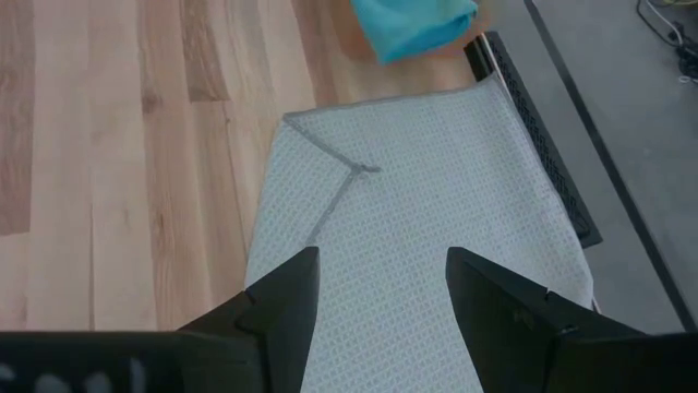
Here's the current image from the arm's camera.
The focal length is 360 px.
Question: What's the left-right separation from the fingertips to the pale grey waffle-textured microfiber towel located at 406,175 (mm)?
Answer: Right: 50 mm

Question: How deep is the sky blue towel located at 408,26 relative to the fingertips, in the gripper's pointing direction (mm)?
Answer: ~336 mm

Question: How far do the fingertips need to slide left or right to match up with the sky blue towel located at 408,26 (mm)?
Answer: Right: 53 mm

Question: I'd like to know the vertical offset, gripper frame, from my fingers' line to the sky blue towel located at 408,26. In mm, please.
Answer: Up: 96 mm

Question: How much more forward travel do the fingers need to be level with the pale grey waffle-textured microfiber towel located at 406,175 (mm)?
Answer: ~281 mm

